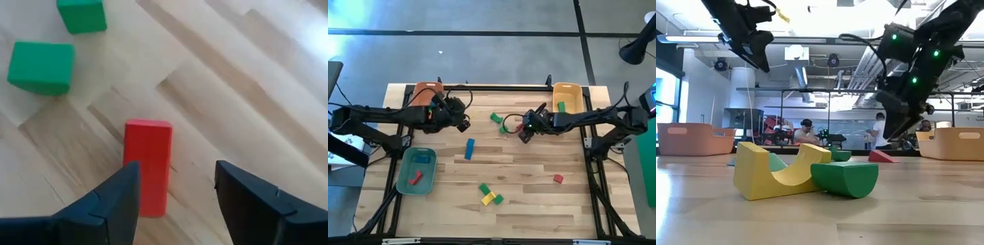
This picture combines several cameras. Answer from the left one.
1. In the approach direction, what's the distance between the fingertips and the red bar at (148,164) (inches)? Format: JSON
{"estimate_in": 0.9}
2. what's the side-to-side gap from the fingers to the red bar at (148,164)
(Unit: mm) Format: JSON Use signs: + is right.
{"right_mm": -17}
